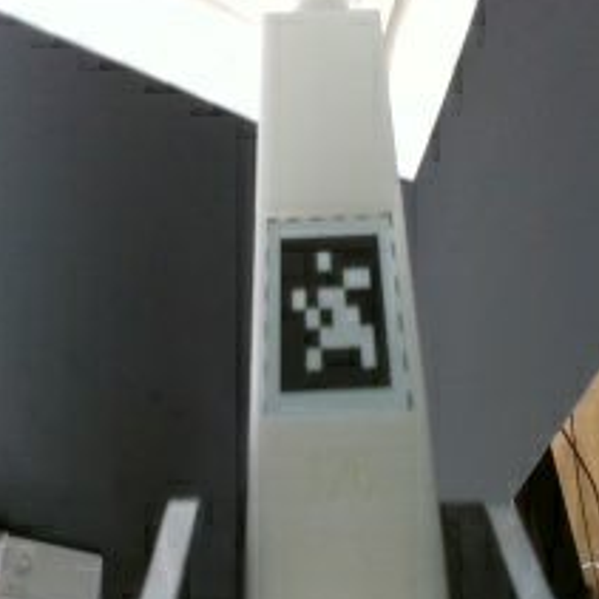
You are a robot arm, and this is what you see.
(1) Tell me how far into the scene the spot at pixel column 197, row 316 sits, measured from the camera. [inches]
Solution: Approximately 10 inches.
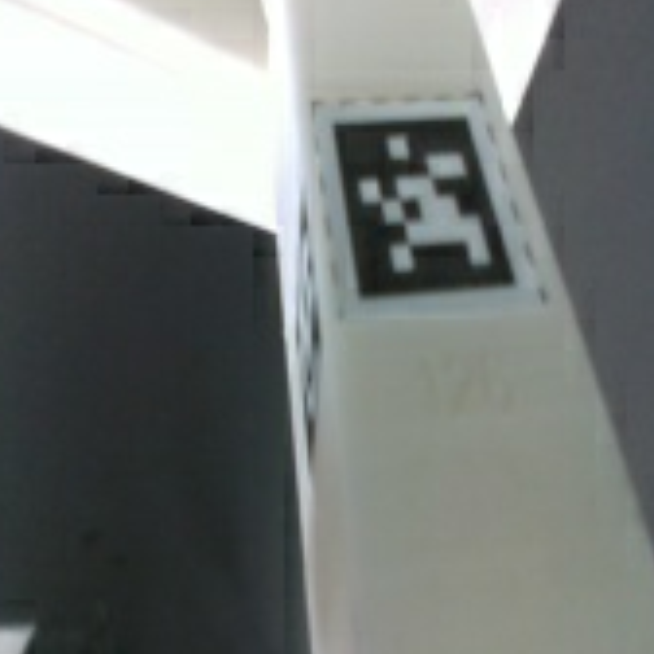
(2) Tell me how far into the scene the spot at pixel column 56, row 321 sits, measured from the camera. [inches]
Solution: Approximately 8 inches.
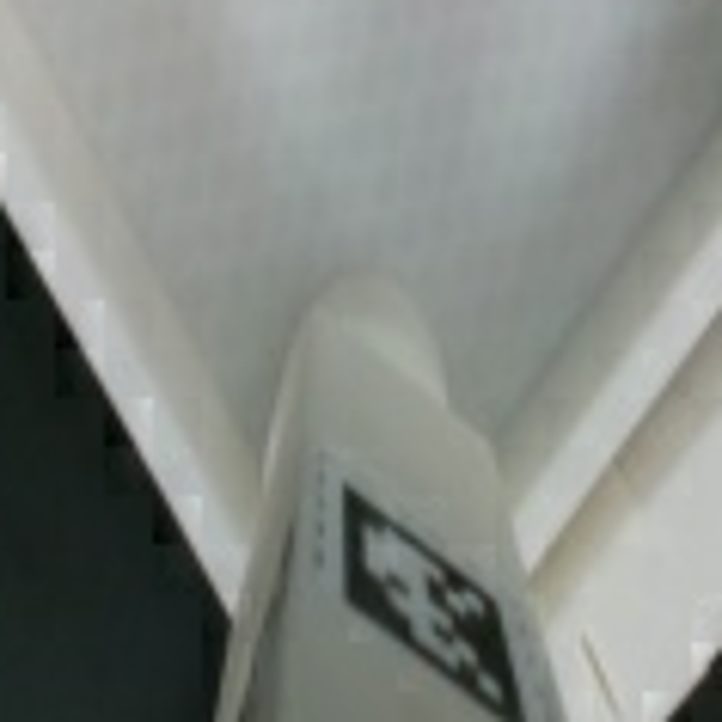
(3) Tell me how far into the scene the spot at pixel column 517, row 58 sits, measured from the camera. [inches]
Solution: Approximately 7 inches.
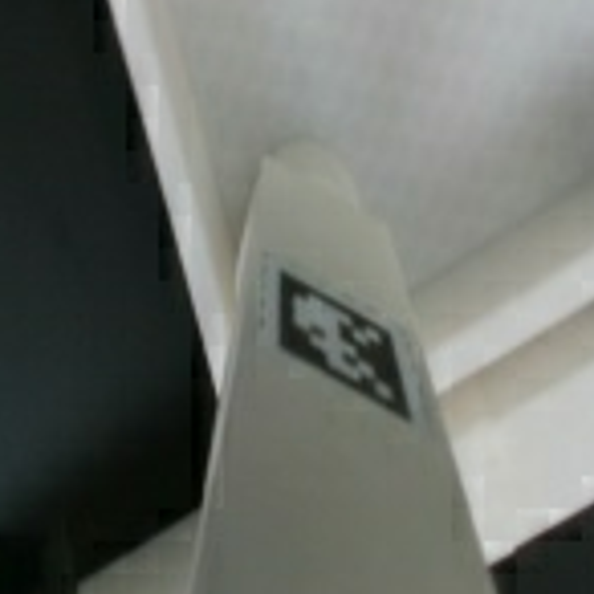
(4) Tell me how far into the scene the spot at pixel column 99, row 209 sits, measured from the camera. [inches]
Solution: Approximately 7 inches.
